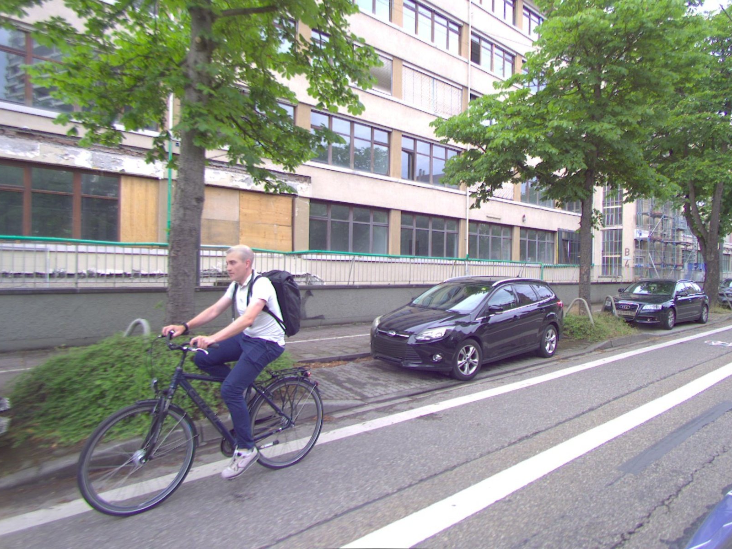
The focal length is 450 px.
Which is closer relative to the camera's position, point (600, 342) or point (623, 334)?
point (600, 342)

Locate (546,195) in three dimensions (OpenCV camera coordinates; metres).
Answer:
(5.10, -2.14, 12.65)

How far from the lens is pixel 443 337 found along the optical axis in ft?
22.0

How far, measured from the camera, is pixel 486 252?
1340 inches

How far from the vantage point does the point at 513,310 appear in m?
7.75

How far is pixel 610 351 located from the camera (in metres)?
9.16

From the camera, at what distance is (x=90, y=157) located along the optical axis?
15858 millimetres

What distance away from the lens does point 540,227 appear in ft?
110

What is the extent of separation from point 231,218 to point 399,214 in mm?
9379

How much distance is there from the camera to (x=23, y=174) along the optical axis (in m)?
14.9

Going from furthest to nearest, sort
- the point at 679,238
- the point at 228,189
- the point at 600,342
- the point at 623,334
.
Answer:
the point at 679,238, the point at 228,189, the point at 623,334, the point at 600,342

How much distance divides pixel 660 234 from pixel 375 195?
3065 cm

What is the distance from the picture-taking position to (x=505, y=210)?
30826 mm

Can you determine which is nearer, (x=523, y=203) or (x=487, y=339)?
(x=487, y=339)

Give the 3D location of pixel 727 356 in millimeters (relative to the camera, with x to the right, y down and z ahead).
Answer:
(6729, 1467, 8292)

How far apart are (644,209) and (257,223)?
3396cm

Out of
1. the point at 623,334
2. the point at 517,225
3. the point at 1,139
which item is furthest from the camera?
the point at 517,225

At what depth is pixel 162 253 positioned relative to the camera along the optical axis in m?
17.2

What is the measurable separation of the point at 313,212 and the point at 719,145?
750 inches

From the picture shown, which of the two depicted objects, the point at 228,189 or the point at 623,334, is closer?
the point at 623,334

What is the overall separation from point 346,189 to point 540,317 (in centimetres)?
1561

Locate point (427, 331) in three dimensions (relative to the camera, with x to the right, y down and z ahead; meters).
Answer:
(0.93, 0.82, 6.74)

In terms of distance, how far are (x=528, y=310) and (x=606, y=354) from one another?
7.26ft
